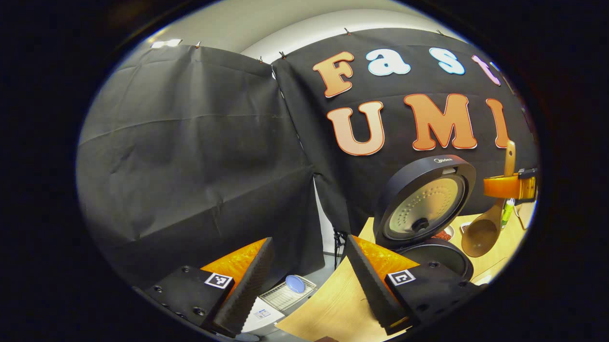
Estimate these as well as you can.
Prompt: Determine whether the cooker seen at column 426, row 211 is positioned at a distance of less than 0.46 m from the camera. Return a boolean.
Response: True

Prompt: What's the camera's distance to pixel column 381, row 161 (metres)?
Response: ~0.786 m.

